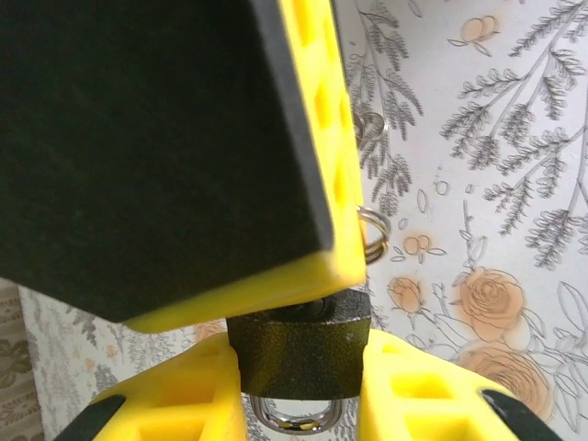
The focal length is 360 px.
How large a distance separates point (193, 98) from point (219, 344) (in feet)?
0.231

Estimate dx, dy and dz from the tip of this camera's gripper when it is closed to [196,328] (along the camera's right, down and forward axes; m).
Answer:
(-0.083, 0.052, 0.192)

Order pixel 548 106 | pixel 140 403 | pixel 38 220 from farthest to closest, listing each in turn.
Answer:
pixel 548 106
pixel 140 403
pixel 38 220

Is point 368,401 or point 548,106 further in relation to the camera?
point 548,106

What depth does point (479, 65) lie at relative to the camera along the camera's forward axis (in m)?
0.154

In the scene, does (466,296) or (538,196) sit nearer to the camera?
(538,196)

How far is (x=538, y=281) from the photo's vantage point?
0.151m

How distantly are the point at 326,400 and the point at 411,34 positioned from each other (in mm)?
167

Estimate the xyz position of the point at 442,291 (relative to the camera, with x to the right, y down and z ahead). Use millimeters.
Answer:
(71, 34, 174)

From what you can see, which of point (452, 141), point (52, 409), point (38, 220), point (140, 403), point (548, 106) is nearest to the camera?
point (38, 220)

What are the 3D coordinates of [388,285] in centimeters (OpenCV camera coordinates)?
(4.8, 3.4, 19.0)

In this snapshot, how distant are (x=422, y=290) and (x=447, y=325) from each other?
0.066 feet

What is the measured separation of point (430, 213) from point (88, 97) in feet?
0.550

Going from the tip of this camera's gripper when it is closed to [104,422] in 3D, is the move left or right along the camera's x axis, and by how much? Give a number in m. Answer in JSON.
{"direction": "left", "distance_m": 0.032}

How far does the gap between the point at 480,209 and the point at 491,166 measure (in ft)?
0.063

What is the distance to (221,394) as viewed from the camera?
0.211 feet

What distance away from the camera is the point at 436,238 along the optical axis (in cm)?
17.3

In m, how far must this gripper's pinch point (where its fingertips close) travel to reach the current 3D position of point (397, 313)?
0.109

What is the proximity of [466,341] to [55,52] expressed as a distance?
0.189 metres

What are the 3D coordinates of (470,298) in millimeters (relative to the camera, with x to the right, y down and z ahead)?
(82, 36, 167)

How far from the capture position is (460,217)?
16.5 cm

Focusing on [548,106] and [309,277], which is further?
[548,106]

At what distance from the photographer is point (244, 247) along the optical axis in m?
0.035

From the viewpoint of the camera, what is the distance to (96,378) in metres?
0.393

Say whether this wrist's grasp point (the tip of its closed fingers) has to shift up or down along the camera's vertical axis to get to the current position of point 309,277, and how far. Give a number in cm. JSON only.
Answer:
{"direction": "up", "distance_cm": 2.8}

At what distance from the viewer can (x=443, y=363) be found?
2.81 inches

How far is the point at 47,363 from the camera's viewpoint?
1.544ft
